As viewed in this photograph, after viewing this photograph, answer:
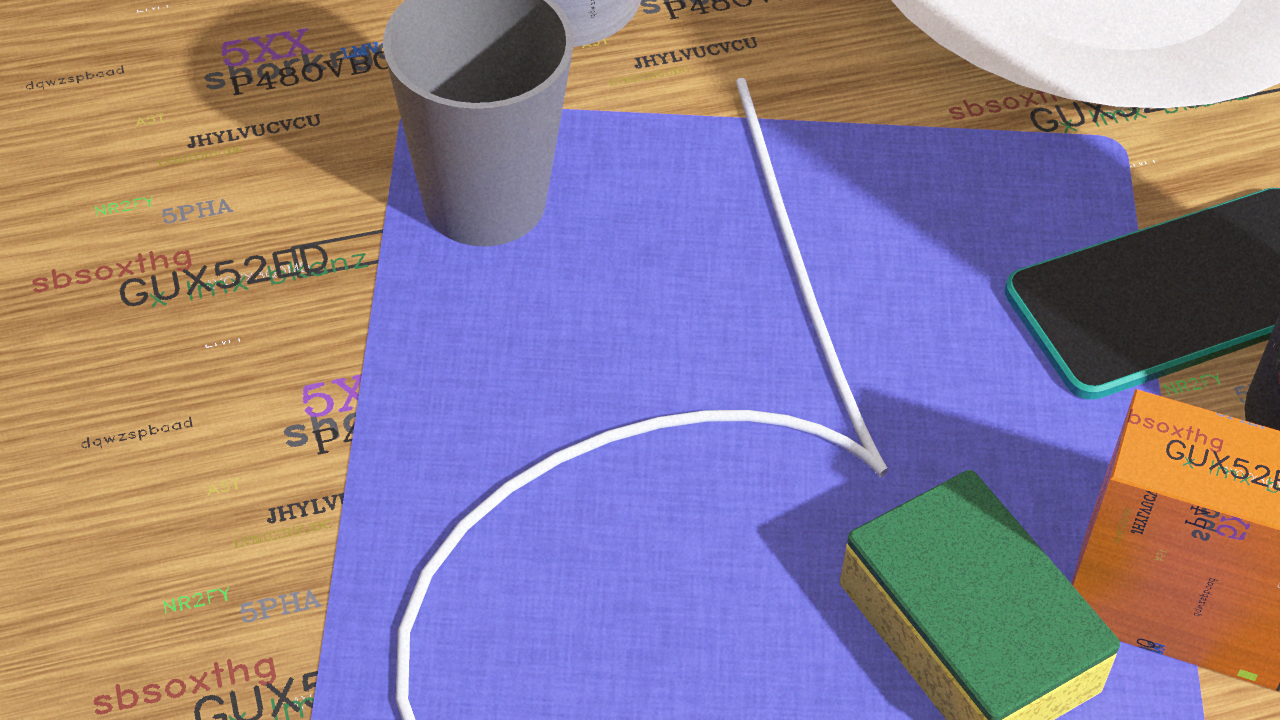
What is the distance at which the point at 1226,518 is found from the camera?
732 mm

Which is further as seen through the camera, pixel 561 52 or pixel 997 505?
pixel 561 52

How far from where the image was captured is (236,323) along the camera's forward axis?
88.8cm

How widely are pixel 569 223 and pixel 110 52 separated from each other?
0.753ft

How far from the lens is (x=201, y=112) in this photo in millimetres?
960

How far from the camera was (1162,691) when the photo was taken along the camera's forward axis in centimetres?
79.5

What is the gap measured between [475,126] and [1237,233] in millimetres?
327

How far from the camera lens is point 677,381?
87.6 cm

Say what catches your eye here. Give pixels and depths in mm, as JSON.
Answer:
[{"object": "cup", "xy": [480, 144], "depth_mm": 856}]

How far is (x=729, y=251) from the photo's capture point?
3.015 feet

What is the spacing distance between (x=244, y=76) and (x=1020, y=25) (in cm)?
35.3

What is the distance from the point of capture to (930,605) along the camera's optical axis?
2.540ft

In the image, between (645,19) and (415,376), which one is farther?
(645,19)

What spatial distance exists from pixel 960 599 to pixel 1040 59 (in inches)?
12.05

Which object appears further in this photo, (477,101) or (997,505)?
(477,101)

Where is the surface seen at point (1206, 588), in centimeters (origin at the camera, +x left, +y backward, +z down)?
(-19.8, -76.5, 8.0)

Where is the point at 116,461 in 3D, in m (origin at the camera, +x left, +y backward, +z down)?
(0.202, -0.845, 0.039)

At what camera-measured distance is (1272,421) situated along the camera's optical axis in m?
0.846
